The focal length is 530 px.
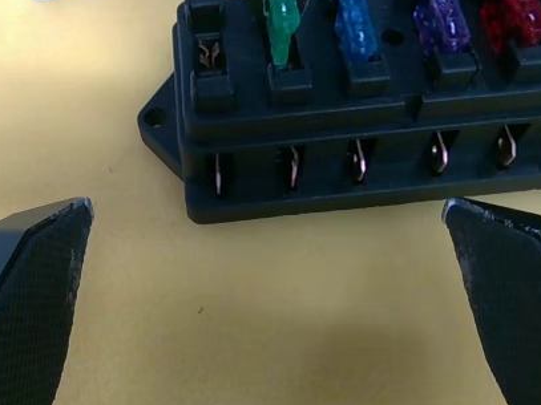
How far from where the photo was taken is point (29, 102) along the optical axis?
140 millimetres

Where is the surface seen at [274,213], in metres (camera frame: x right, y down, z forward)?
(0.001, 0.002, 0.125)

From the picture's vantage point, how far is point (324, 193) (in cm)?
12.2

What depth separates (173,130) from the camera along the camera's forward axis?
12.9cm

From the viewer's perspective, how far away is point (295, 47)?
0.110 metres

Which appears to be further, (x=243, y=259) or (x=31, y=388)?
(x=243, y=259)

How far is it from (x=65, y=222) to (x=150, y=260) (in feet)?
0.139

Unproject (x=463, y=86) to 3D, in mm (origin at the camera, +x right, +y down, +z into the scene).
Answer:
(41, -25, 114)

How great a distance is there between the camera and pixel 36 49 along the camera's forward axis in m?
0.148

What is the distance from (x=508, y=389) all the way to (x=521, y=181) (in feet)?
0.202

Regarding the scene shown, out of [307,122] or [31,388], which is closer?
[31,388]

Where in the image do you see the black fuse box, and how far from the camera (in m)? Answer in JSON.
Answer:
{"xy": [392, 110], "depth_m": 0.112}

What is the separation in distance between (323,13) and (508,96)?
0.044 metres

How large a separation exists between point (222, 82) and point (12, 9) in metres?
0.096

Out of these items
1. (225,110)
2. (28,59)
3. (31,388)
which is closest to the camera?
(31,388)

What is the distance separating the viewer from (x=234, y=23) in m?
0.113

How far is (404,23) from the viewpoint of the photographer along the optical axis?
120mm

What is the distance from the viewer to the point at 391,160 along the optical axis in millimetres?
125
